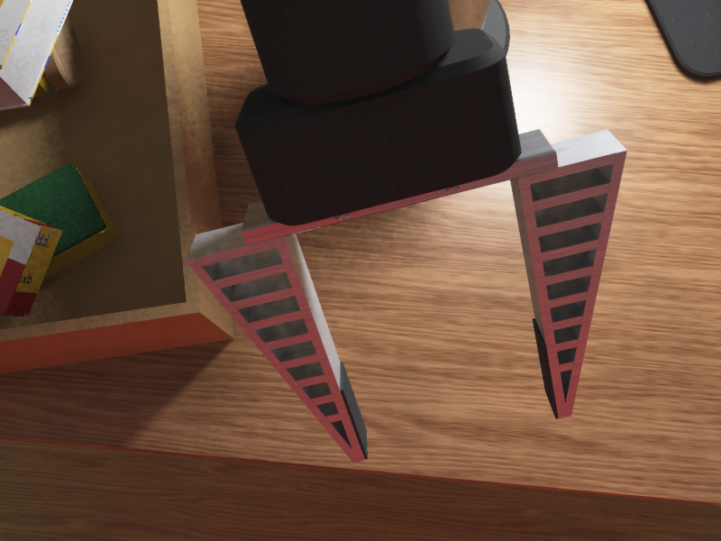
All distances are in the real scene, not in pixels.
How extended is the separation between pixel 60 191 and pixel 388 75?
0.44m

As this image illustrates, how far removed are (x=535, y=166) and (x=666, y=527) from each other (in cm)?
139.1

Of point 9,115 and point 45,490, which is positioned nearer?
point 9,115

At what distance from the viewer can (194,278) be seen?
459mm

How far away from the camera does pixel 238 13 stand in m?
0.64

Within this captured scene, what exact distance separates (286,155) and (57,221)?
0.41 metres

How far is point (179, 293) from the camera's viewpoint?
57.6 centimetres

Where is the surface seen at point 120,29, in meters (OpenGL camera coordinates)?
(-0.208, 0.209, -0.631)

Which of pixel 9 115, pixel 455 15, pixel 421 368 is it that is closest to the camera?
pixel 455 15

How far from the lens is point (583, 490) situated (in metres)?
0.54

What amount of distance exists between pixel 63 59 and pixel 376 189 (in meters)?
0.46

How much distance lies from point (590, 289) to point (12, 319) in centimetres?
48.2

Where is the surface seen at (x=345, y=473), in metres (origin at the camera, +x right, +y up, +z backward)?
(-0.029, -0.397, -1.422)

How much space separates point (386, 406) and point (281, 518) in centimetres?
94.2

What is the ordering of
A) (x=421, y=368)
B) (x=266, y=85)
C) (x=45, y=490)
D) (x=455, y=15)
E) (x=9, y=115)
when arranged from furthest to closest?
(x=45, y=490) > (x=9, y=115) > (x=421, y=368) > (x=455, y=15) > (x=266, y=85)

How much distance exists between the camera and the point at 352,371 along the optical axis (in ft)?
1.85

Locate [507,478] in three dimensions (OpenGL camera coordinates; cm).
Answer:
(11.0, -15.6, -54.5)

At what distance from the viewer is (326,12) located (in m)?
0.18

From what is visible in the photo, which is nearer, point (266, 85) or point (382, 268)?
point (266, 85)

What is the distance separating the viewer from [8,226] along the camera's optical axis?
20.18 inches

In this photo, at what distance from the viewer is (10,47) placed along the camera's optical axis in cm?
44.1

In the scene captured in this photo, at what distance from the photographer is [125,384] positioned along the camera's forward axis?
0.56 meters

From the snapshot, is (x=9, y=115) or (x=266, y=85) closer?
(x=266, y=85)
